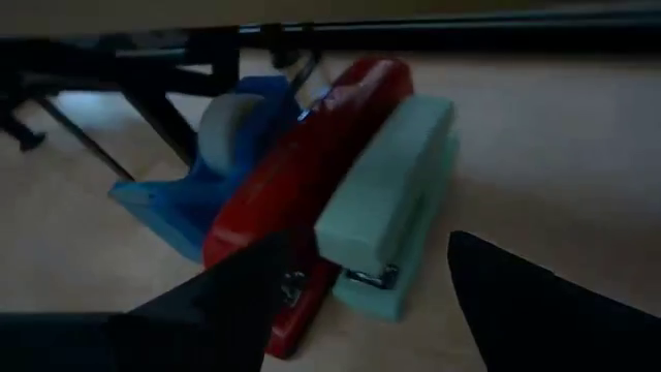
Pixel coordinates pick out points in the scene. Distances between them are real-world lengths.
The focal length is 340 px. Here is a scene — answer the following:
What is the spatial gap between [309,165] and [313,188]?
1.0cm

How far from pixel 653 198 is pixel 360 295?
148 mm

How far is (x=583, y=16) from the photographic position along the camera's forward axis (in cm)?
24.3

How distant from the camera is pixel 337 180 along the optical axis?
0.16 m

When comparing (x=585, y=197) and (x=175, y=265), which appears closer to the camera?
(x=585, y=197)

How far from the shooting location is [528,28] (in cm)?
25.4

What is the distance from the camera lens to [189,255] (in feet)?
0.68

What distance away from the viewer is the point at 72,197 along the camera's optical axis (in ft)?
1.00

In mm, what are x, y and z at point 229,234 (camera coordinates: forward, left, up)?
(136, 41, -19)

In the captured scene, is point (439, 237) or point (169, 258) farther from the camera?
point (169, 258)

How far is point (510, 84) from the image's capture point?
0.24 metres

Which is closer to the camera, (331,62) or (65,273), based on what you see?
(65,273)

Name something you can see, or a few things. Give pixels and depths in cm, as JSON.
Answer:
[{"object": "blue tape dispenser", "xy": [201, 181], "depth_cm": 18.3}, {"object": "green stapler", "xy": [387, 211], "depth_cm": 12.6}, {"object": "red stapler", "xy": [309, 191], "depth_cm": 14.9}]

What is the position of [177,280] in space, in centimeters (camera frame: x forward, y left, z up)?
(20.9, 9.7, -5.8)

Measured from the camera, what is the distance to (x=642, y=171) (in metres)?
0.17

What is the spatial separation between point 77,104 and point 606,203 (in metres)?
0.57

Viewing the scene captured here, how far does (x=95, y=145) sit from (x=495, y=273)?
0.41 m

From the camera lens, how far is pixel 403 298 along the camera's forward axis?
6.18 inches
